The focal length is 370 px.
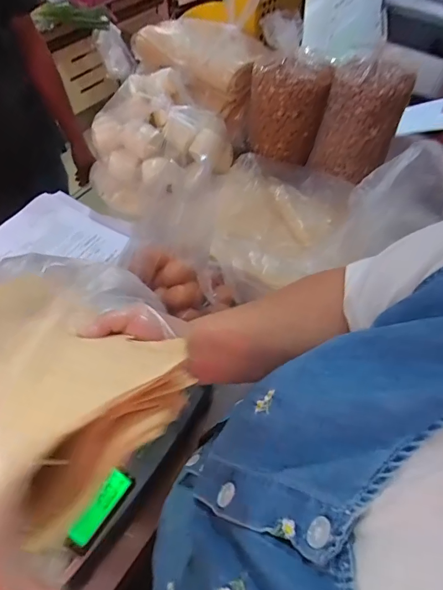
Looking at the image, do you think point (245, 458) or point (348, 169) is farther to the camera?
point (348, 169)

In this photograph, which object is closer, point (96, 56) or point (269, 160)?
point (269, 160)

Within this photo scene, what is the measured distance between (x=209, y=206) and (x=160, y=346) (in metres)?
0.455

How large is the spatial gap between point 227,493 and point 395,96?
697 mm

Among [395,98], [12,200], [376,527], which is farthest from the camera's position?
[12,200]

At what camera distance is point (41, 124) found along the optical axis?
1.029 meters

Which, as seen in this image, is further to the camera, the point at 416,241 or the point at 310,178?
the point at 310,178

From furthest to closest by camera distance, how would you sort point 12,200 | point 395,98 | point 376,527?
point 12,200 → point 395,98 → point 376,527

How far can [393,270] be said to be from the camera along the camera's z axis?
12.83 inches

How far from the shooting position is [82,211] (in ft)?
2.720

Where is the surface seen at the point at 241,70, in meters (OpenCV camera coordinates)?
(0.042, -0.476, 0.784)

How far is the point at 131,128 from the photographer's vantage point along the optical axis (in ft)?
2.316

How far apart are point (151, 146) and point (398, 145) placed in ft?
2.283

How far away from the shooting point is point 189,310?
652 mm

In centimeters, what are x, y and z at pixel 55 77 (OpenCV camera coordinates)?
(-44.9, -58.8, 100.3)

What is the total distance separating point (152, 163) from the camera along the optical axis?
2.374ft

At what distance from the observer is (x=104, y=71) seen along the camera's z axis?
7.583 ft

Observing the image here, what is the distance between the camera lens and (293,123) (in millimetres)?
782

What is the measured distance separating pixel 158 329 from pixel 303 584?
0.227 meters

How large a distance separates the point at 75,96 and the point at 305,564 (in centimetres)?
277.5

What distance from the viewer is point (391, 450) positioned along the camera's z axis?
0.693ft

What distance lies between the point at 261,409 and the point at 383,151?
2.167ft

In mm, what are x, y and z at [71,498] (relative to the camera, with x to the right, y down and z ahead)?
(-95, 129, 235)
